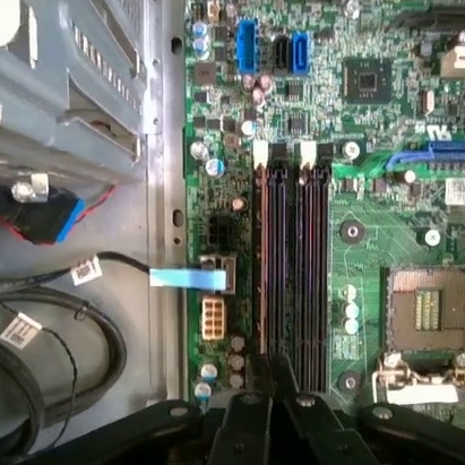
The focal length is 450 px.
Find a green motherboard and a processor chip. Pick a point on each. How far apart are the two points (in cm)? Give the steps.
Green motherboard: at (412, 258), depth ≈ 21.8 cm
Processor chip: at (428, 313), depth ≈ 21.9 cm
Gap across the image ≈ 2.9 cm
Depth gap = 21.9 − 21.8 = 0.1 cm
Distance = √(gap across the image² + depth gap²) = √(2.9² + 0.1²) = 2.9 cm
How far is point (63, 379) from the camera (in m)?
0.233
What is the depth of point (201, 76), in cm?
20.8
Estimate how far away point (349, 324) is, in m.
0.217
